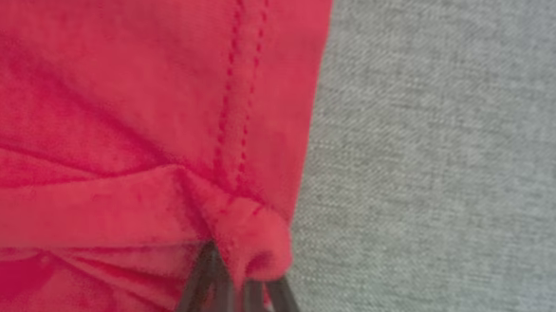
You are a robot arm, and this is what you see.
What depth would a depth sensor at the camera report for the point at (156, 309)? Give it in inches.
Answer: roughly 3.8 inches
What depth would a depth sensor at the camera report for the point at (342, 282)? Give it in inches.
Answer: roughly 4.2 inches
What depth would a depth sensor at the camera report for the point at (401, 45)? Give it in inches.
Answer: roughly 4.4 inches
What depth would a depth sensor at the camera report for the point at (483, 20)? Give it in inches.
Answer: roughly 4.5 inches
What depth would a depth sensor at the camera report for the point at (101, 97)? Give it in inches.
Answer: roughly 3.8 inches
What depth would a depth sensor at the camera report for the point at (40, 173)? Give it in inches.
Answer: roughly 3.7 inches
